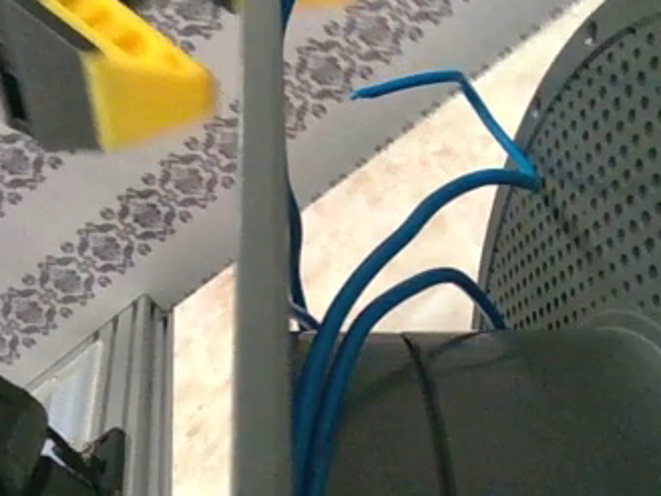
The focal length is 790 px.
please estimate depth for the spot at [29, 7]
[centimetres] 22.9
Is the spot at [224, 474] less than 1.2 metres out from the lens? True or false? true
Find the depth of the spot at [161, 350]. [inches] 30.4
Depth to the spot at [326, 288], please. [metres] 0.638
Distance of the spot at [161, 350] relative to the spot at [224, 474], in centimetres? 25.5
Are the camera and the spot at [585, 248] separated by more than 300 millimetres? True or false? false
